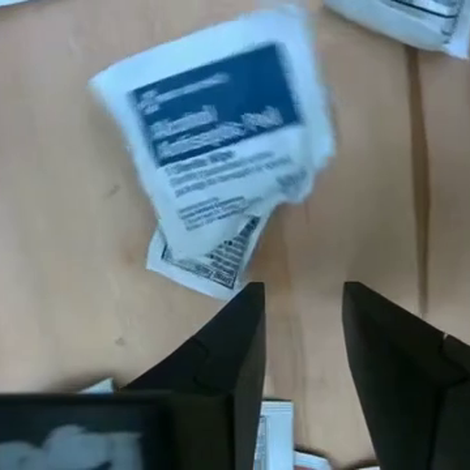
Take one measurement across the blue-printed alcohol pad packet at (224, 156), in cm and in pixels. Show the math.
True size ≈ 5.2 cm
Edges: (144, 187), (330, 116)
Size in the image = √((330 − 144)² + (187 − 116)²) = 199 px
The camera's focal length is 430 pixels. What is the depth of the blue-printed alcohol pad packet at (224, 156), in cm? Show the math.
Depth = focal length × true size ÷ size in the image = 430 × 5.2 ÷ 199 = 11.2 cm
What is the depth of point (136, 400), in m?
0.035
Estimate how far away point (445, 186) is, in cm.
11.0
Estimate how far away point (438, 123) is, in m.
0.107
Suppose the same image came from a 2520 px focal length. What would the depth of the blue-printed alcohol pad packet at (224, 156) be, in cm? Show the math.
Depth = focal length × true size ÷ size in the image = 2520 × 5.2 ÷ 199 = 65.8 cm
